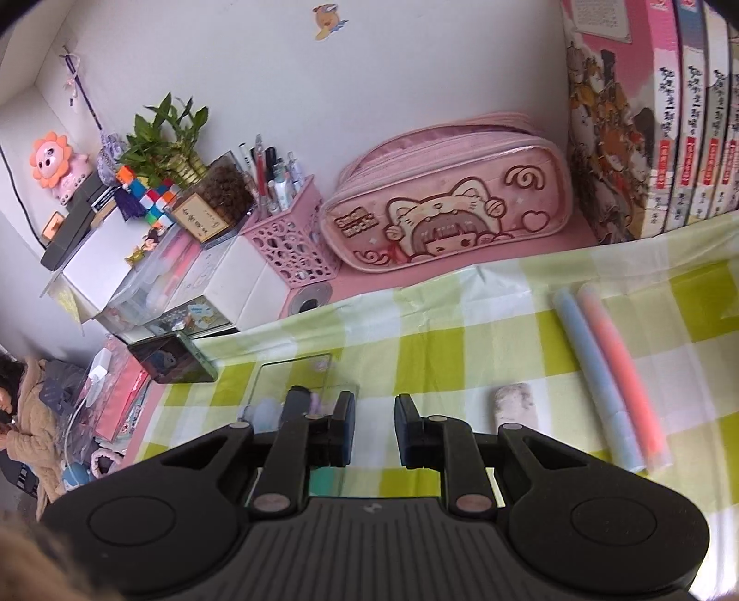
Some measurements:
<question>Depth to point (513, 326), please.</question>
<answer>0.233 m</answer>
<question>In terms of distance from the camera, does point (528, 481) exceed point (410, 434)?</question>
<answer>No</answer>
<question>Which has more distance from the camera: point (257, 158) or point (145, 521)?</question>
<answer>Point (257, 158)</answer>
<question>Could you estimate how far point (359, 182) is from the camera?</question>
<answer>0.262 m</answer>
